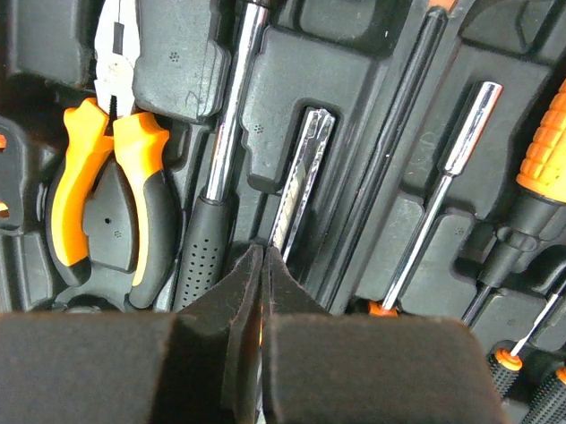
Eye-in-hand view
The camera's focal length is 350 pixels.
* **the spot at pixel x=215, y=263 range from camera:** 162 mm.
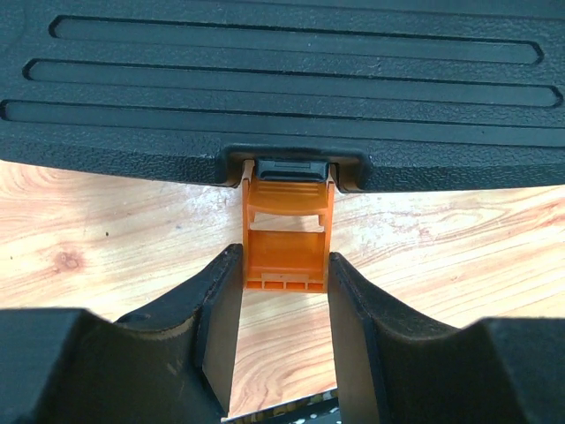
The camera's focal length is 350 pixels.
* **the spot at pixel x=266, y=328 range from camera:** 188 mm.
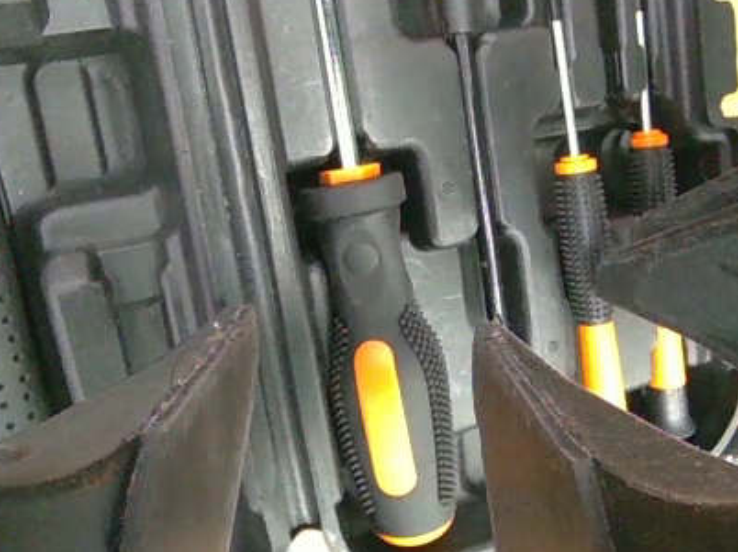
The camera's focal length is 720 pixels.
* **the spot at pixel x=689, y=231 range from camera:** 166 mm.
